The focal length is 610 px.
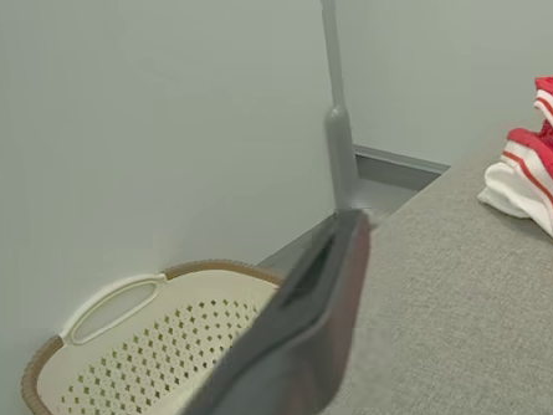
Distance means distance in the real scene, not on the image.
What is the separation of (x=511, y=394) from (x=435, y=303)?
72mm

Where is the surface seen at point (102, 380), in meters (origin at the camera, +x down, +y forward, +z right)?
(0.182, 0.720, -0.174)

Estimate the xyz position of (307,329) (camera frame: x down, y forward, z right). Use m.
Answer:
(0.016, 0.081, 0.004)

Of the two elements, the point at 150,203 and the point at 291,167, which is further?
the point at 291,167

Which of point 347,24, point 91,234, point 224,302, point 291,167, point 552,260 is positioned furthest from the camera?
point 347,24

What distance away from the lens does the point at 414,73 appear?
1006mm

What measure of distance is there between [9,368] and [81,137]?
0.752ft

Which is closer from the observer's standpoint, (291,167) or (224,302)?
(224,302)

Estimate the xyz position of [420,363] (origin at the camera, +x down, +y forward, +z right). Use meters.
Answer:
(0.075, 0.286, 0.067)

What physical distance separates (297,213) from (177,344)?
0.253 meters

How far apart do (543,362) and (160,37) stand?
0.532 m

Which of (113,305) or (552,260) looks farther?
(113,305)

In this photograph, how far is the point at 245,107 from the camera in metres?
0.777

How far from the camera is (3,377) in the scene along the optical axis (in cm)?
66.6

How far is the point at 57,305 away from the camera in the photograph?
0.683 m

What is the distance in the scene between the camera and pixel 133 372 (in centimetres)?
74.1

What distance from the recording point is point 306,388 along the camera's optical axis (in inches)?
3.21

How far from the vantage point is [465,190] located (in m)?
0.422

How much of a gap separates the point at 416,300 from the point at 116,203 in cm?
43.9

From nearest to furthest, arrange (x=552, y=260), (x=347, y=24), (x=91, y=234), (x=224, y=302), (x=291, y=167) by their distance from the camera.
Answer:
(x=552, y=260)
(x=91, y=234)
(x=224, y=302)
(x=291, y=167)
(x=347, y=24)

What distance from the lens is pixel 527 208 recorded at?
1.116 ft

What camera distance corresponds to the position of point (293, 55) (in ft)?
2.653

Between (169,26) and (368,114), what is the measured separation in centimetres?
50.9
